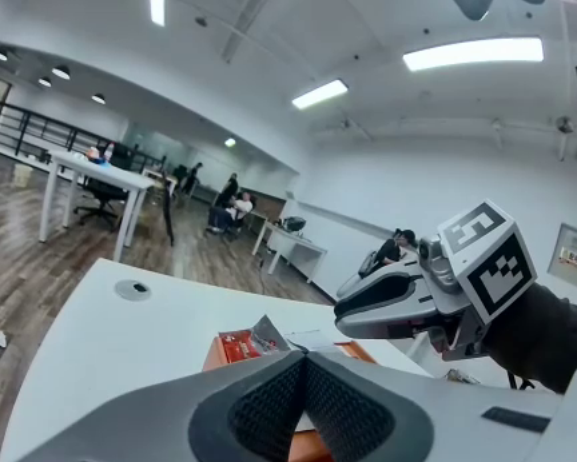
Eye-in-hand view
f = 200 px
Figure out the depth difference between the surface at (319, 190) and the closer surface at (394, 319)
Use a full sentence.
The depth of the surface at (319, 190) exceeds that of the surface at (394, 319) by 4.22 m.
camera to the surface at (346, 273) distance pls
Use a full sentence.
Relative to the camera, the surface at (346, 273) sits at a depth of 3.22 m.
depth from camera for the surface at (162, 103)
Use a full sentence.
Relative to the camera, the surface at (162, 103) sits at a depth of 4.18 m.
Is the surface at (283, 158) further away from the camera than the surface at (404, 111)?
Yes.
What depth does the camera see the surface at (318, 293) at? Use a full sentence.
From the look of it, the surface at (318, 293) is 3.44 m from the camera.
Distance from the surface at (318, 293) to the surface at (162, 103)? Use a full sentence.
In the real scene, the surface at (162, 103) and the surface at (318, 293) are separated by 5.63 m, point to point.
